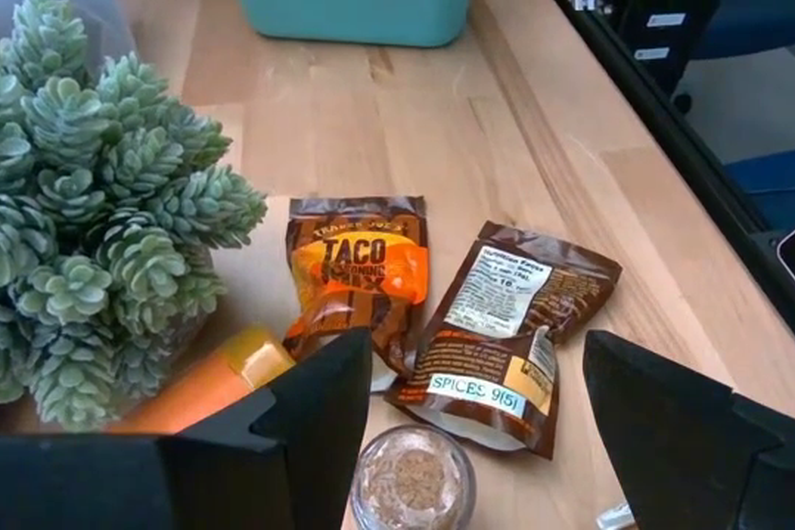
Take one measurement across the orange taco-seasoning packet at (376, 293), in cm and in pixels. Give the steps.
Real size ≈ 6.3 cm
Endpoints: (299, 292), (426, 294)
Apparent size = √((426 − 299)² + (294 − 292)²) = 127 px
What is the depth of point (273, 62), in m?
0.379
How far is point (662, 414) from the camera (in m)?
0.075
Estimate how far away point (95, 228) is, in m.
0.140
